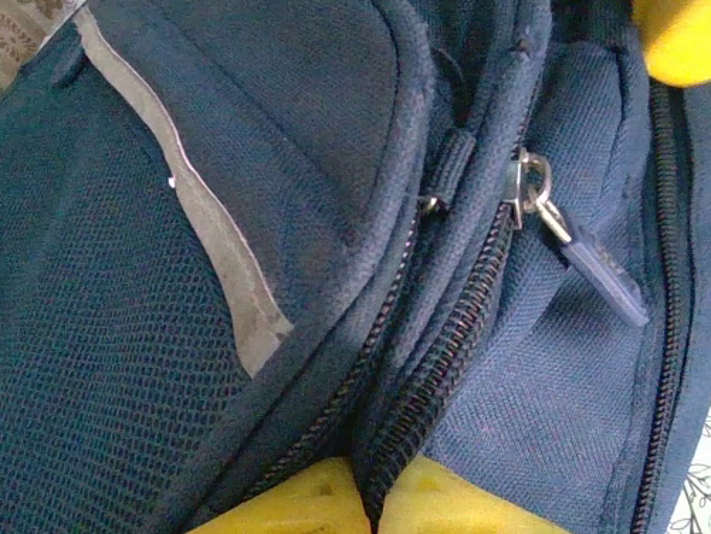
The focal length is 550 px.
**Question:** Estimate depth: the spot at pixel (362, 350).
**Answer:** 7.8 cm or so.

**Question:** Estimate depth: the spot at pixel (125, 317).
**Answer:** 11.9 cm or so.

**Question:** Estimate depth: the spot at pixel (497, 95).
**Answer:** 8.9 cm or so.

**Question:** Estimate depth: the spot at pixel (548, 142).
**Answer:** 10.7 cm or so.

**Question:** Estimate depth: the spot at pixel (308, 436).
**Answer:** 7.9 cm or so.

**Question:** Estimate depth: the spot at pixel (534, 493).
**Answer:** 11.2 cm or so.

